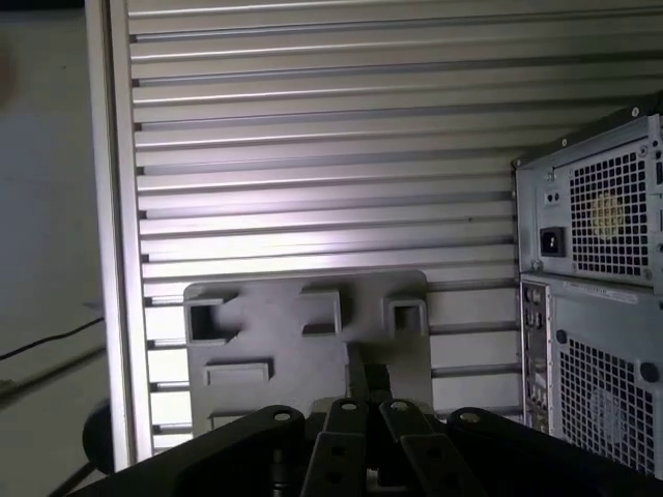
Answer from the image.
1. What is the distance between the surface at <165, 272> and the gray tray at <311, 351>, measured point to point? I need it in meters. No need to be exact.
roughly 0.15 meters
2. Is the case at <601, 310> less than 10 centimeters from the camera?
nope
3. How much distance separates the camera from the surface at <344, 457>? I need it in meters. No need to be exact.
roughly 0.09 meters
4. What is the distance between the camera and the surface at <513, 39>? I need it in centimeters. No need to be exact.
roughly 36 centimeters
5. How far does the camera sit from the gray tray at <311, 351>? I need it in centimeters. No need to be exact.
roughly 36 centimeters
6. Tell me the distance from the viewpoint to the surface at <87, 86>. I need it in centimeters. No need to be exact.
roughly 116 centimeters
